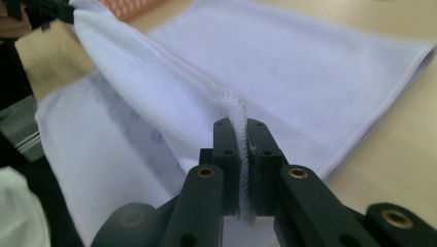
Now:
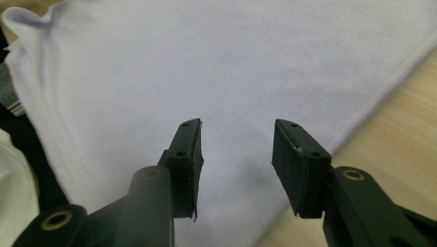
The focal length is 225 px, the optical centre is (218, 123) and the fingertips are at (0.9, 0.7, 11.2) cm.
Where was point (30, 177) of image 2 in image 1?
[44, 223]
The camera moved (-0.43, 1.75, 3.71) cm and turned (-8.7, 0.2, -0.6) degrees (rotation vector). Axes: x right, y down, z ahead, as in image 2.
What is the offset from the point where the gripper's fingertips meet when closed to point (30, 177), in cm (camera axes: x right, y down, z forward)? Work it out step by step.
In image 1: (44, 223)
Lens distortion: small
Corrected for the turn = (44, 223) rotated by (8.7, -0.2, 0.6) degrees = (51, 183)
Disparity in x = 51 - 30 = 21 px
Pixels from centre = 51 - 218 = -167 px
Depth = (focal length * move right - pixels from centre * move ahead) / disparity = (225 * (-0.43) - (-167) * 3.71) / 21 = (-96.75 - (-619.57)) / 21 = 522.82 / 21 = 24.9 cm
Right of the camera ~ -21.0 cm
Down from the camera ~ 6.1 cm
Offset = (right, down, depth) - fingertips = (-21.0, 6.1, 24.9) - (0.9, 0.7, 11.2) = (-21.9, 5.4, 13.7) cm
Between the fingers? no
